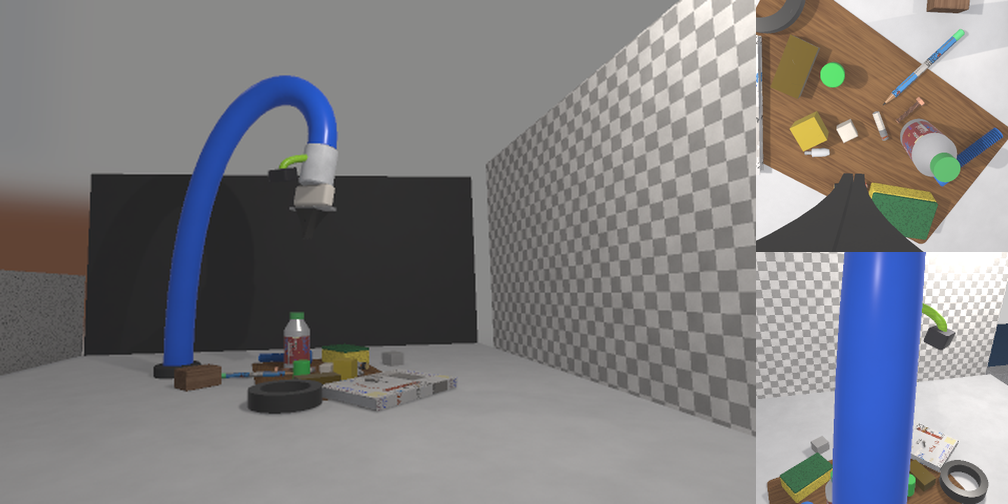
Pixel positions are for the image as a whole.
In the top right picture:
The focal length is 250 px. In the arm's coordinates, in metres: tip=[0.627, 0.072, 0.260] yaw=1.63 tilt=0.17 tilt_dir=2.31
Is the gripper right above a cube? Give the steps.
Cube: pixel (809, 131)
Spot straight below the gripper: (848, 94)
Error right in the image ~ -0.052 m
Error up in the image ~ -0.042 m
Image right, in the arm's axes = (cos(yaw), sin(yaw)) = (cos(1.63), sin(1.63)) = (-0.059, 0.998)
Image up, in the arm's axes = (-sin(yaw), cos(yaw)) = (-0.998, -0.059)
Move = error right * image right + error up * image up = -0.052 * (-0.059, 0.998) + (-0.042) * (-0.998, -0.059) = (0.045, -0.049) m
Goal = tip + move = (0.627, 0.072) + (0.045, -0.049) = (0.672, 0.023) m
Length of the move = sqrt(0.045**2 + (-0.049)**2) = 0.067 m
Lined up (within 0.02 m)? 0.067 >= 0.02, so no
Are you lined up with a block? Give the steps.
Block: pixel (847, 131)
Spot straight below the gripper: (848, 94)
Error right in the image ~ -0.002 m
Error up in the image ~ -0.047 m
Image right, in the arm's axes = (cos(yaw), sin(yaw)) = (cos(1.63), sin(1.63)) = (-0.059, 0.998)
Image up, in the arm's axes = (-sin(yaw), cos(yaw)) = (-0.998, -0.059)
Move = error right * image right + error up * image up = -0.002 * (-0.059, 0.998) + (-0.047) * (-0.998, -0.059) = (0.047, 0.001) m
Goal = tip + move = (0.627, 0.072) + (0.047, 0.001) = (0.674, 0.073) m
Length of the move = sqrt(0.047**2 + 0.001**2) = 0.047 m
Lined up (within 0.02 m)? 0.047 >= 0.02, so no
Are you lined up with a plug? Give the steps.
Plug: pixel (818, 152)
Spot straight below the gripper: (848, 94)
Error right in the image ~ -0.044 m
Error up in the image ~ -0.082 m
Image right, in the arm's axes = (cos(yaw), sin(yaw)) = (cos(1.63), sin(1.63)) = (-0.059, 0.998)
Image up, in the arm's axes = (-sin(yaw), cos(yaw)) = (-0.998, -0.059)
Move = error right * image right + error up * image up = -0.044 * (-0.059, 0.998) + (-0.082) * (-0.998, -0.059) = (0.084, -0.039) m
Goal = tip + move = (0.627, 0.072) + (0.084, -0.039) = (0.711, 0.033) m
Length of the move = sqrt(0.084**2 + (-0.039)**2) = 0.093 m
Lined up (within 0.02 m)? 0.093 >= 0.02, so no
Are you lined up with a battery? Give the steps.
Battery: pixel (881, 125)
Spot straight below the gripper: (848, 94)
Error right in the image ~ 0.046 m
Error up in the image ~ -0.044 m
Image right, in the arm's axes = (cos(yaw), sin(yaw)) = (cos(1.63), sin(1.63)) = (-0.059, 0.998)
Image up, in the arm's axes = (-sin(yaw), cos(yaw)) = (-0.998, -0.059)
Move = error right * image right + error up * image up = 0.046 * (-0.059, 0.998) + (-0.044) * (-0.998, -0.059) = (0.041, 0.049) m
Goal = tip + move = (0.627, 0.072) + (0.041, 0.049) = (0.668, 0.121) m
Length of the move = sqrt(0.041**2 + 0.049**2) = 0.064 m
Lined up (within 0.02 m)? 0.064 >= 0.02, so no
